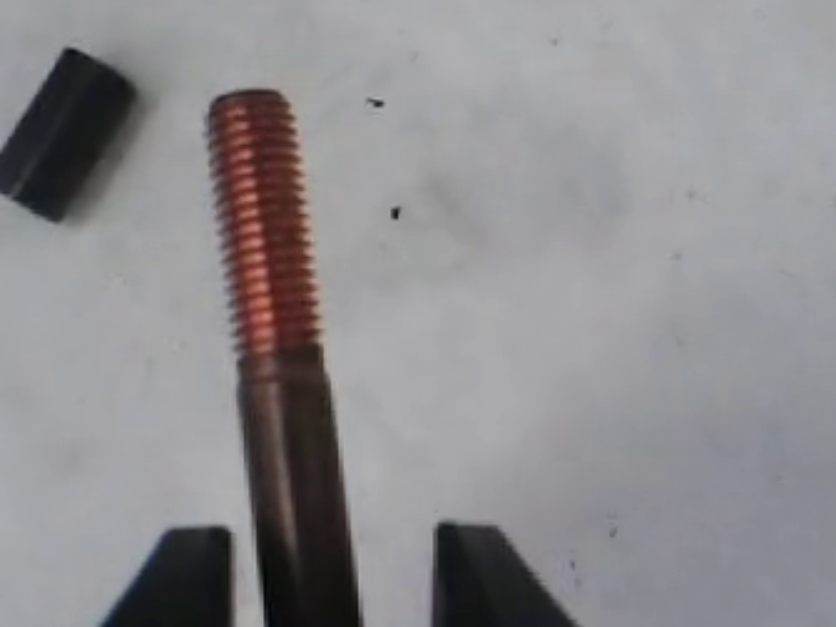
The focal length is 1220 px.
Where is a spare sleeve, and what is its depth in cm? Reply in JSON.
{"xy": [60, 130], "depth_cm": 24.3}
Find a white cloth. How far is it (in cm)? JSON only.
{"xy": [765, 232], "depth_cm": 25.9}
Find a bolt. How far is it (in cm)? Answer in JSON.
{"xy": [272, 282], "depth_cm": 11.8}
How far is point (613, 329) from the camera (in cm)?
25.7
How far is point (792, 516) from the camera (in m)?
0.254
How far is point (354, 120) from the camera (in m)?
0.259
